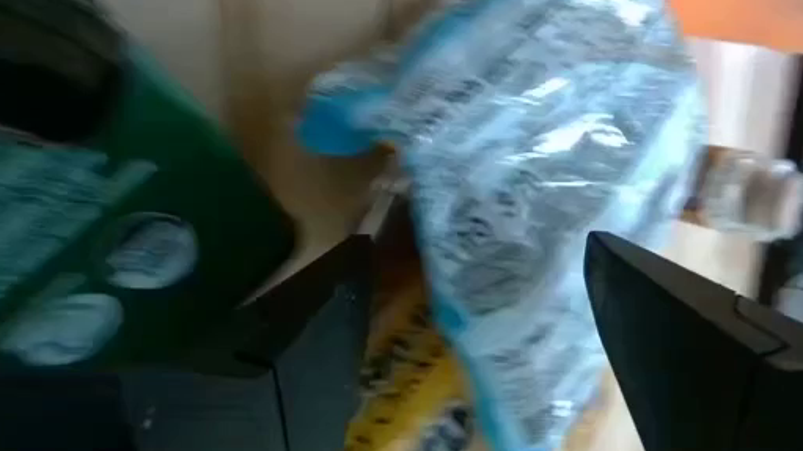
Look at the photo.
Operator: If you kept only the pixel columns with index below width / 2, would the part of the green tin near column 76, row 272 still be visible?
[a] no [b] yes
Robot: b
Operator: Would a gripper starting at the left edge of the image have less or more risk of hitting the green tin near column 76, row 272 than one at the right edge?
[a] more [b] less
Robot: a
